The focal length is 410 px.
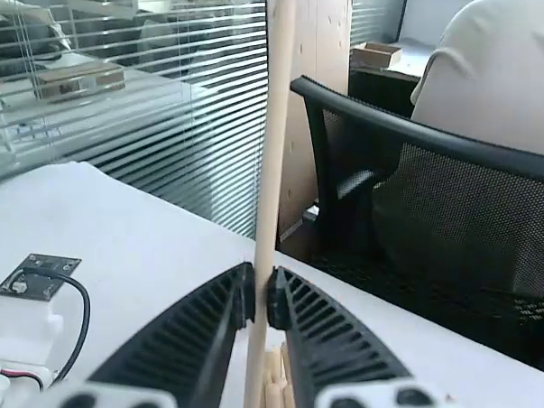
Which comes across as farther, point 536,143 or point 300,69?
point 300,69

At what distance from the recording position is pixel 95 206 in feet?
1.911

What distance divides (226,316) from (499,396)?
37.0 centimetres

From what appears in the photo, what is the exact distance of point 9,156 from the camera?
696mm

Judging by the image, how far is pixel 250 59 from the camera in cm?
109.4

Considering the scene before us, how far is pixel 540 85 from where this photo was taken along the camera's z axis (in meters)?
0.445

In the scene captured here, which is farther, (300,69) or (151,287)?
(300,69)

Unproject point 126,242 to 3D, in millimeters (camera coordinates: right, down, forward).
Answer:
(-184, 49, 519)

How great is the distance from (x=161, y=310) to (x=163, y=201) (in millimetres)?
213

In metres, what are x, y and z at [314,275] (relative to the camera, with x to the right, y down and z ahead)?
(0.051, 0.086, 0.487)

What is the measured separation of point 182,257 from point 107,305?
0.339 feet

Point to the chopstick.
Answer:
(272, 153)

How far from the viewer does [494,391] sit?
1.215 ft

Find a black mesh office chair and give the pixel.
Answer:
[415, 198]

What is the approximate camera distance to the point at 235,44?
104.3cm

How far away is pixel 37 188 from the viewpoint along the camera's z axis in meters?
0.612

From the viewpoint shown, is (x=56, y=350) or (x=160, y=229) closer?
(x=56, y=350)

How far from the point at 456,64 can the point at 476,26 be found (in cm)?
4.5

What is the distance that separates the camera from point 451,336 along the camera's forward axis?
42.2 cm
